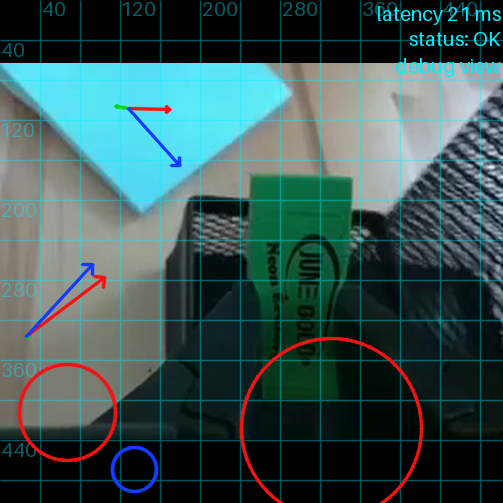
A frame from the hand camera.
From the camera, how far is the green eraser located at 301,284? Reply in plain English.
I'd estimate 0.103 m.
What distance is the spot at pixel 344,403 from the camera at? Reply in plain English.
Close to 0.099 m.
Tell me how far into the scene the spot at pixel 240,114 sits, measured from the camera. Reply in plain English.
About 0.187 m from the camera.
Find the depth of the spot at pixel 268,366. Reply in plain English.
Maybe 0.109 m.
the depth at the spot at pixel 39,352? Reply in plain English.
Close to 0.141 m.
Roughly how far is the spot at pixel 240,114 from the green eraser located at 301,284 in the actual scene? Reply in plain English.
Around 0.101 m.
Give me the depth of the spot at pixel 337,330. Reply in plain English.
Depth: 0.103 m.
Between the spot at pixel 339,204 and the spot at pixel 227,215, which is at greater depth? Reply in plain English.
The more distant is the spot at pixel 227,215.
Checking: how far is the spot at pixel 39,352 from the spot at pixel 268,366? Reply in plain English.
My estimate is 0.065 m.
